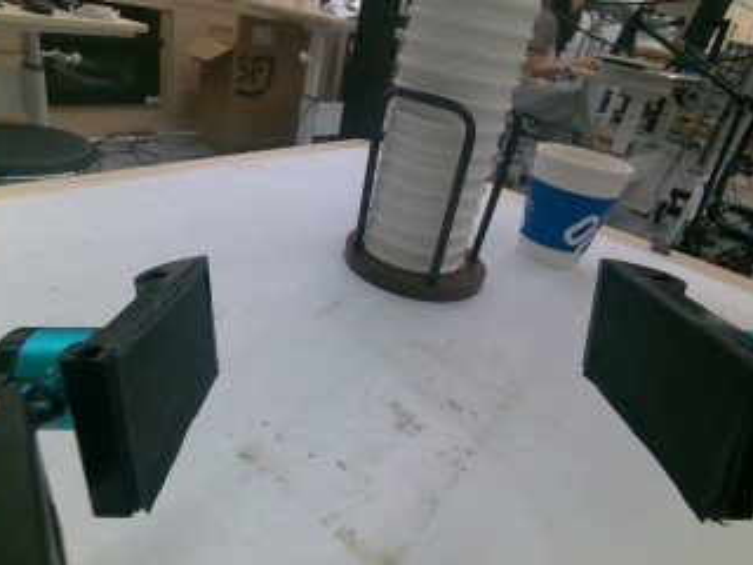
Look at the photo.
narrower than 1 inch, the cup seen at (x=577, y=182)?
no
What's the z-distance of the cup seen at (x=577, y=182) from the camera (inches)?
About 15.9 inches.
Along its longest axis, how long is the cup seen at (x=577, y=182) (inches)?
4.3 inches end to end.
